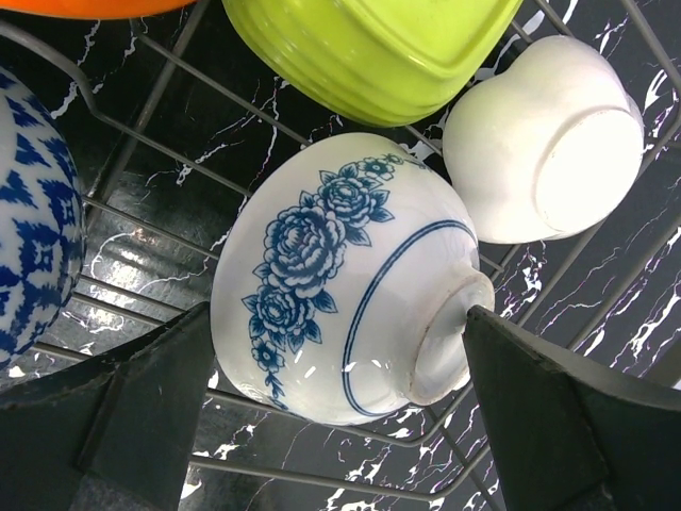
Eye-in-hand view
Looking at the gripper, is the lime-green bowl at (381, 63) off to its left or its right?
right

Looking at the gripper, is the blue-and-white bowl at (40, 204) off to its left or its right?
left

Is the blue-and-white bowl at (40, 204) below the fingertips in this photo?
no

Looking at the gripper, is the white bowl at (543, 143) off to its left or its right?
right

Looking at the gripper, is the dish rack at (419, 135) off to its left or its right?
right

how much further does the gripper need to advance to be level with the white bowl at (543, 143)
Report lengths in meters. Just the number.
0.061

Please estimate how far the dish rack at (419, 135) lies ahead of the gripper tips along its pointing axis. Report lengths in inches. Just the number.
4.0

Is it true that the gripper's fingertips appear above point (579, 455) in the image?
yes

